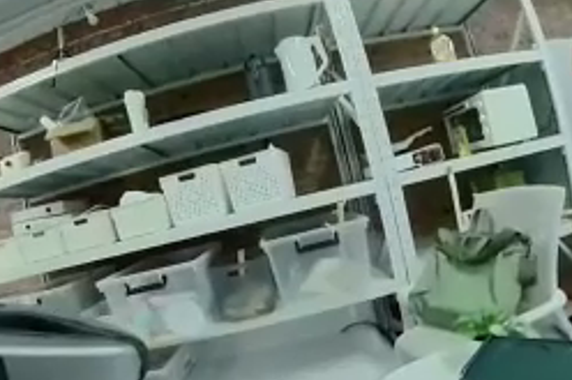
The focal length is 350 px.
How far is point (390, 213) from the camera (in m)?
1.35
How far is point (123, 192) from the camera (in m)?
1.91
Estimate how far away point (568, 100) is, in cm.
135.1
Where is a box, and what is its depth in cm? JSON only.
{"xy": [317, 256], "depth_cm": 131.6}
